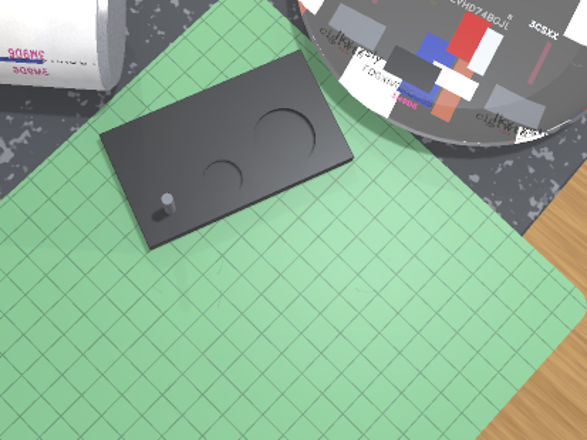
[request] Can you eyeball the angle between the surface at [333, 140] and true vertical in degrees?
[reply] around 90°
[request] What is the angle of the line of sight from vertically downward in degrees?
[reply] around 13°
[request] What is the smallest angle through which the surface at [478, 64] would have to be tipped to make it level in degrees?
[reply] around 0°
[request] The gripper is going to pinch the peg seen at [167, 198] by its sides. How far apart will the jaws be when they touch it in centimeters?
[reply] around 0.6 cm
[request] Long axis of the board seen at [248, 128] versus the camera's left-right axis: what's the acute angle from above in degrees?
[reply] around 26°
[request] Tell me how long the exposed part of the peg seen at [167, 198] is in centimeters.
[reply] around 2.6 cm
